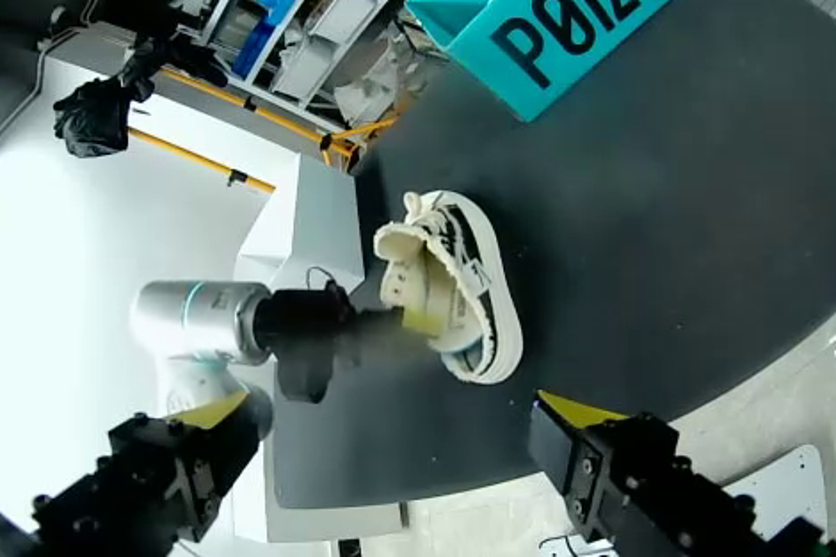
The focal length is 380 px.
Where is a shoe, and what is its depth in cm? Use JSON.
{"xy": [482, 353], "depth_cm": 33.4}
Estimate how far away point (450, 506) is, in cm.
117.4
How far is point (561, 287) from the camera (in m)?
0.343
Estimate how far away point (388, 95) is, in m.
2.486
